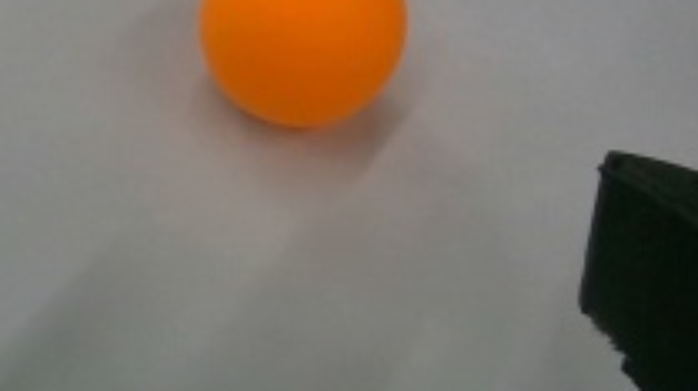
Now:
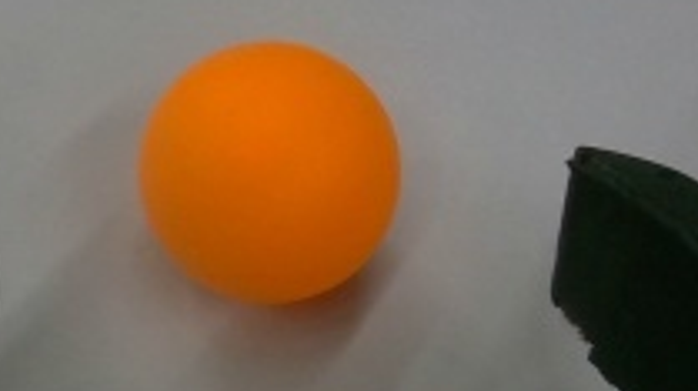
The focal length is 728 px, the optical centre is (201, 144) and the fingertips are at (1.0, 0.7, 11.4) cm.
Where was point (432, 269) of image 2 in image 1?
[433, 118]
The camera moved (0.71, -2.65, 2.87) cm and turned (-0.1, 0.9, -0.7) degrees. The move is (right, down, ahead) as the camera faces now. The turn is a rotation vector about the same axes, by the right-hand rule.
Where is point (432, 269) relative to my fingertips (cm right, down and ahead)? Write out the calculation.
Match in image 1: (433, 118)
Lens distortion: small
With the camera's turn undone = (433, 118) rotated by (0.1, -0.9, 0.7) degrees = (421, 120)
Disparity in y = 120 - 269 = -149 px
Pixels from centre = 120 - 144 = -24 px
Depth = (focal length * move down - pixels from centre * move ahead) / disparity = (728 * (-2.65) - (-24) * 2.87) / (-149) = (-1929.2 - (-68.88)) / (-149) = -1860.32 / (-149) = 12.5 cm
Right of the camera = (x - centre x) * depth / focal length = (432 - 201) * 12.5 / 728 = 4.0 cm
Down from the camera = (y - centre y) * depth / focal length = (269 - 144) * 12.5 / 728 = 2.1 cm
Offset = (right, down, depth) - fingertips = (4.0, 2.1, 12.5) - (1.0, 0.7, 11.4) = (3.0, 1.4, 1.1) cm
Between the fingers? maybe
